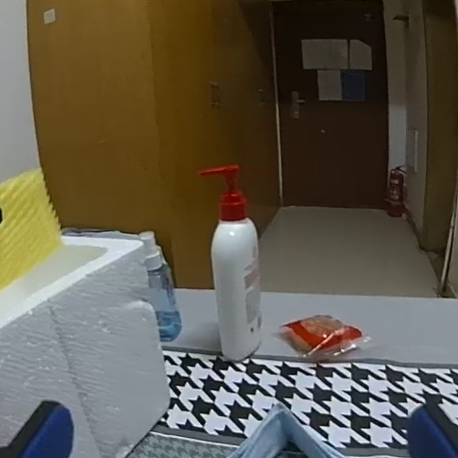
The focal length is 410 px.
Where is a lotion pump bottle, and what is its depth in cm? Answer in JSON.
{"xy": [235, 275], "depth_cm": 38.9}
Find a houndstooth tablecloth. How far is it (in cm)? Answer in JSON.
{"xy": [371, 394], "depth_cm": 36.0}
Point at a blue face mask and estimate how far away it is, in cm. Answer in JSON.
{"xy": [253, 457], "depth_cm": 27.4}
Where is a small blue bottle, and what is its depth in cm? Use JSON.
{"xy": [163, 295], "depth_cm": 46.5}
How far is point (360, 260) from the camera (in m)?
2.621
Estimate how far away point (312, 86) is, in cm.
338.8
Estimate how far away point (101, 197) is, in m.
1.548
